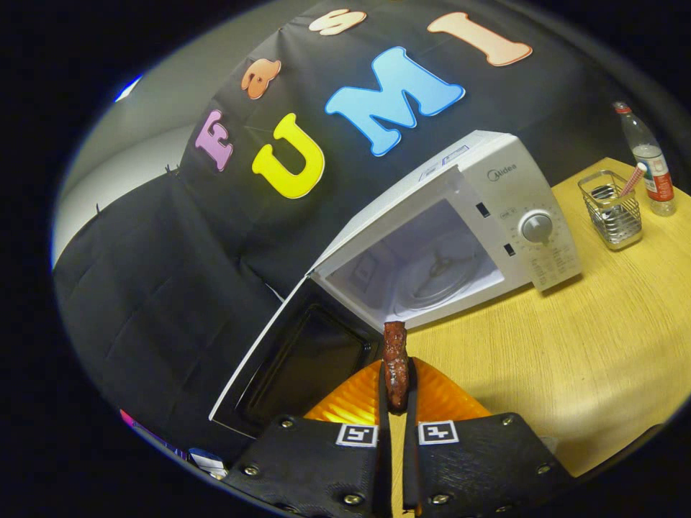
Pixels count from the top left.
The estimated distance from point (249, 218) to the microwave at (506, 194) is 1011 mm.
The estimated distance from point (495, 114) to the orange plate at (355, 403) is 657 mm.
The estimated distance from point (206, 239) to point (482, 122) is 1240 mm.
